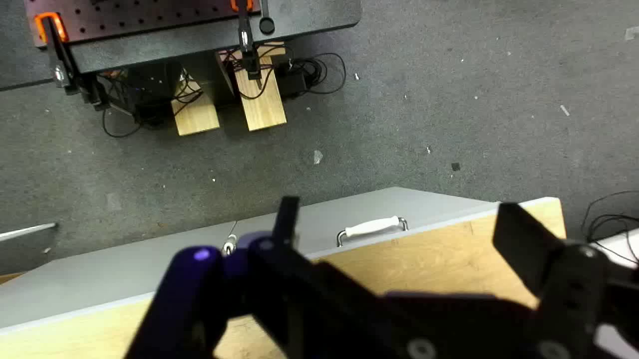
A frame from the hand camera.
Seen from the camera, point [619, 149] lies at a depth of 1.9 m.
From where the picture was taken, point [538, 106] is about 1.9 m away.
Between point [441, 327] and point [488, 102], the greater distance from the camera belongs to point [488, 102].
Along the camera's viewing axis, point [541, 58] is 1.9 m out.
